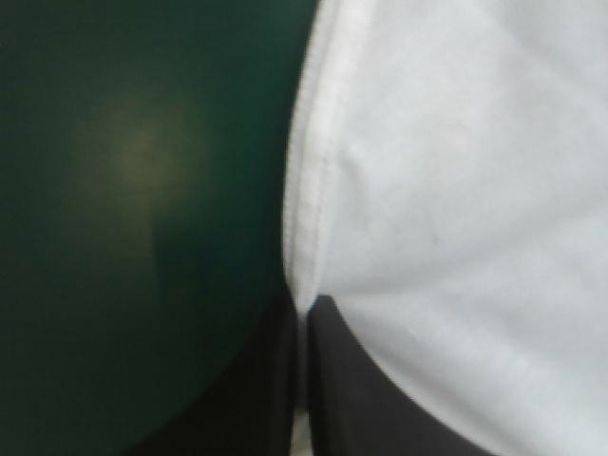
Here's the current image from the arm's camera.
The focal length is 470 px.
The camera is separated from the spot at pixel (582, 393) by 6 inches.
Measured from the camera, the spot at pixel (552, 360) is 5 inches away.
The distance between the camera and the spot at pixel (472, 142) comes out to 5 inches.
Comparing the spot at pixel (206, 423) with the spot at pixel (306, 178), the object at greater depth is the spot at pixel (306, 178).
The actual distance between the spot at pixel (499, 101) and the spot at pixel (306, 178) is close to 2 inches.
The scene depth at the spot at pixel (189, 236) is 5 inches.
